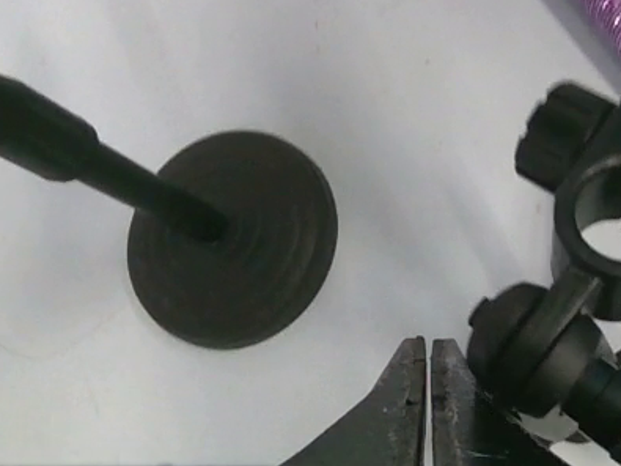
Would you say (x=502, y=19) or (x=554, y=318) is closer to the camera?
(x=554, y=318)

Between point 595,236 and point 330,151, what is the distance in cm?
13.7

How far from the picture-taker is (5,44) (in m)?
0.471

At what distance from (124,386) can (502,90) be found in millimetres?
236

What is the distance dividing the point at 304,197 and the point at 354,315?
62 millimetres

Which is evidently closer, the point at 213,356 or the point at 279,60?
the point at 213,356

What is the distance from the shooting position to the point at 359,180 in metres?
0.333

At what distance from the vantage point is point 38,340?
38.9 centimetres

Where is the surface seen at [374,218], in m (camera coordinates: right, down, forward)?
(0.032, -0.007, 0.324)

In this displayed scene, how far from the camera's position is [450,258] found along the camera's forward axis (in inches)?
11.85

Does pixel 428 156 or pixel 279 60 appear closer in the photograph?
pixel 428 156

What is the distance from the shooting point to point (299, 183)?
13.12 inches

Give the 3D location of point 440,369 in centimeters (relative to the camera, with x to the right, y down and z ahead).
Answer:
(2.4, 2.5, 12.1)

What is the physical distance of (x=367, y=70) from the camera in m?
0.350

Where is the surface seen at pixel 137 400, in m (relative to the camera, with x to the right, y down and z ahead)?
(-0.084, 0.083, 0.351)

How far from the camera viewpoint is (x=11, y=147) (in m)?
0.235

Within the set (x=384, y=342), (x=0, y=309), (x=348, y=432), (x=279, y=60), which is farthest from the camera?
(x=0, y=309)

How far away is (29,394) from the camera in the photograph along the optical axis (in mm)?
380

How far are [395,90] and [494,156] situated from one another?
6.4 centimetres

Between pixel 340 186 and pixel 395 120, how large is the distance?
0.042m

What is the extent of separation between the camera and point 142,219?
360 mm

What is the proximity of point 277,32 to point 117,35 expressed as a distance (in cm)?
10.8

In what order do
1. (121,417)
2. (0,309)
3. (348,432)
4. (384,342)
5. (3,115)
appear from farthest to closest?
(0,309), (121,417), (384,342), (3,115), (348,432)
